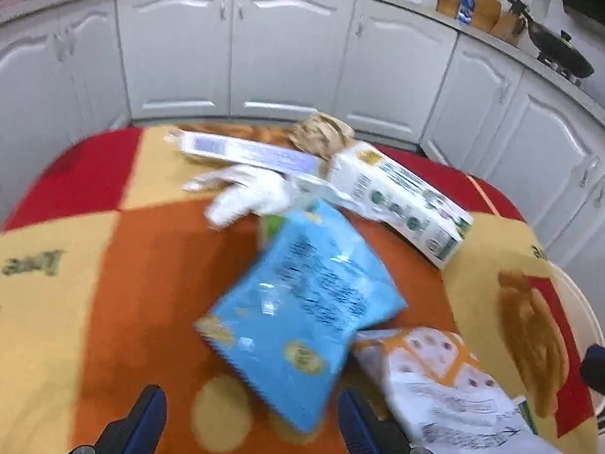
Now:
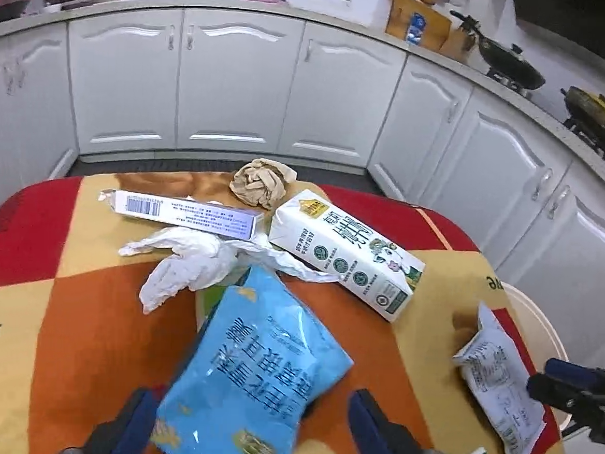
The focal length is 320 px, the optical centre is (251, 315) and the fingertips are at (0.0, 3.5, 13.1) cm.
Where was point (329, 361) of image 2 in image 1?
[383, 291]
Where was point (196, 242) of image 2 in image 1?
[261, 175]
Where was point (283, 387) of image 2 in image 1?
[339, 304]
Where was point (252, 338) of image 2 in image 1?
[313, 256]
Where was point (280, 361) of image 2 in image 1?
[338, 281]
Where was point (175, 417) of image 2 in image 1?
[232, 319]
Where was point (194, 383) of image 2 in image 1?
[254, 289]
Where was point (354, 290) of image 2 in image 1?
[407, 235]
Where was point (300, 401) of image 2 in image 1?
[354, 319]
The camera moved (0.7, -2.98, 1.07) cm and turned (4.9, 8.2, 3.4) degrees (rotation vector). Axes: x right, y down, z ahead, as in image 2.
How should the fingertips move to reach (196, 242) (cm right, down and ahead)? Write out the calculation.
Same point in image 1: (261, 175)
Lens distortion: too large to triangulate
Depth by eye ≈ 19.5 cm
Right of the camera ≈ -3.5 cm
Down from the camera ≈ -4.6 cm
From the fingertips = (right, down, depth) − fingertips = (-3.5, -4.6, 19.5) − (0.0, 3.5, 13.1) = (-3.5, -8.1, 6.4) cm
Between the fingers? no
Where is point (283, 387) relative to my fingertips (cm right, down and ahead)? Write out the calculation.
Same point in image 1: (339, 304)
Lens distortion: small
Corrected for the turn = (339, 304) rotated by (-4.9, -8.2, -3.4) degrees = (291, 328)
Disparity in y = 328 − 387 = -59 px
Pixels from centre = 328 − 315 = 13 px
Depth = (focal length × move down − pixels from centre × move ahead) ÷ disparity = (320 × (-2.98) − 13 × 1.07) ÷ (-59) = (-953.6 − 13.91) ÷ (-59) = -967.51 ÷ (-59) = 16.4 cm
Right of the camera = (x − centre x) × depth ÷ focal length = (283 − 251) × 16.4 ÷ 320 = 1.6 cm
Down from the camera = (y − centre y) × depth ÷ focal length = (387 − 315) × 16.4 ÷ 320 = 3.7 cm
From the fingertips = (right, down, depth) − fingertips = (1.6, 3.7, 16.4) − (0.0, 3.5, 13.1) = (1.6, 0.2, 3.3) cm
Between the fingers? no
